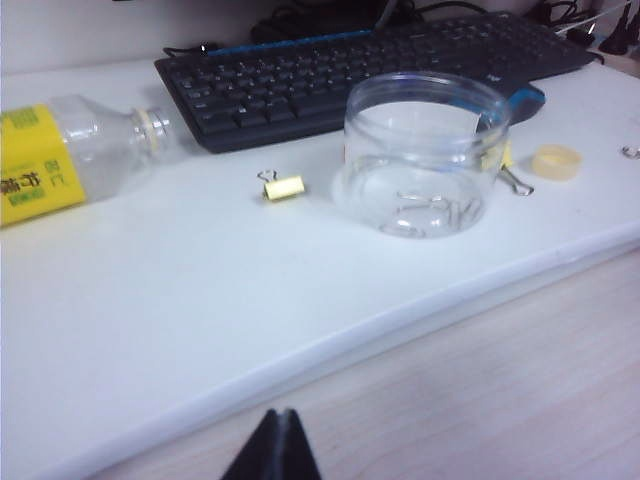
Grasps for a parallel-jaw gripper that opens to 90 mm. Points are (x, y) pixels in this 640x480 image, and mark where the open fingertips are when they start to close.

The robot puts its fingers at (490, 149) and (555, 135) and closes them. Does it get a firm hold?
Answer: No

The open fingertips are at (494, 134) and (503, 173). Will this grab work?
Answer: No

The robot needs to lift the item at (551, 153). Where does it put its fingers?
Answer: [[517, 155], [593, 174]]

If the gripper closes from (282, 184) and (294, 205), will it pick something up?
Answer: Yes

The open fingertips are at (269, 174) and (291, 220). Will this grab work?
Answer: Yes

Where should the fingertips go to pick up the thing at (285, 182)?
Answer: [[256, 200], [311, 191]]

